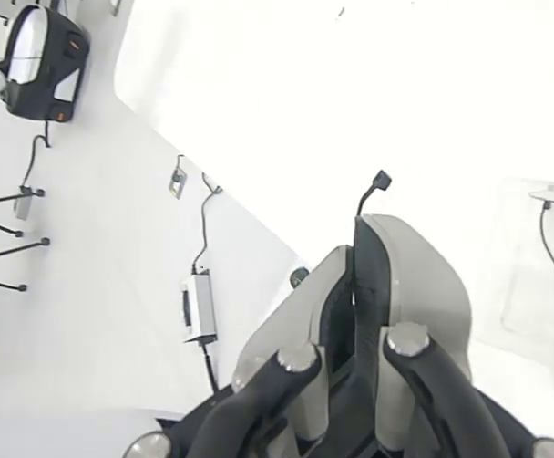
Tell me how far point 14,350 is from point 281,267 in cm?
295.1

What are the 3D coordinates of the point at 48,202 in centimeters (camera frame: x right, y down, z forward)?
(-155.3, -17.1, 324.3)

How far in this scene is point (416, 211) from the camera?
0.287m

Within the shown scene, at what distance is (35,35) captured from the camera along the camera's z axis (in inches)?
106.20

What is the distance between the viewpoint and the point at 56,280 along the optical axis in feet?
9.757

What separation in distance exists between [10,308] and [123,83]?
352.2 centimetres

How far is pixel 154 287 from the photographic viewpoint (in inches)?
79.95

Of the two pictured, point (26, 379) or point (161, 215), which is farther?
point (26, 379)

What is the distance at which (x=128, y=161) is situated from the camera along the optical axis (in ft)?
7.827

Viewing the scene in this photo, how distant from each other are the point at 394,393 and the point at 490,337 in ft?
0.632

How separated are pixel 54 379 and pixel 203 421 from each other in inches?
125.81

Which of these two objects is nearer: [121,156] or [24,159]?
[121,156]

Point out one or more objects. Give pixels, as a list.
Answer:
- black zip tie [376, 187]

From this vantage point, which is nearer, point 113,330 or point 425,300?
point 425,300

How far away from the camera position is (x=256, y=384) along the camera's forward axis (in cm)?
8.1

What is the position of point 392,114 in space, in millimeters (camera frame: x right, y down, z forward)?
(94, -90, 314)

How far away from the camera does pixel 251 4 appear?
0.475m

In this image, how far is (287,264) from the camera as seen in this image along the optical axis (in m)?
1.346
